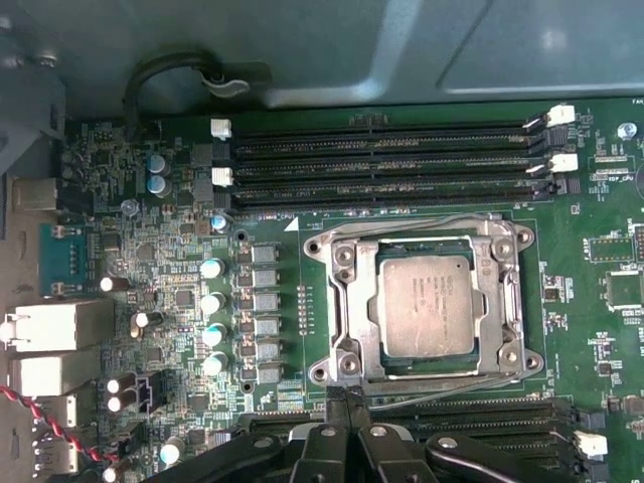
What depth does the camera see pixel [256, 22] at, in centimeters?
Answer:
Estimated at 12.7 cm.
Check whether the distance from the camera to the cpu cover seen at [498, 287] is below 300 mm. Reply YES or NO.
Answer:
YES.
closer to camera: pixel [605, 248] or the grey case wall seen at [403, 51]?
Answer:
Closer: the grey case wall seen at [403, 51]
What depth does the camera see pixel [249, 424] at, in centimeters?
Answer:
I'd estimate 16.8 cm.
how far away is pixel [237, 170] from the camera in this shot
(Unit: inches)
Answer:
About 6.9 in.
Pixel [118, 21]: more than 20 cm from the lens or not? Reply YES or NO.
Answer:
NO.
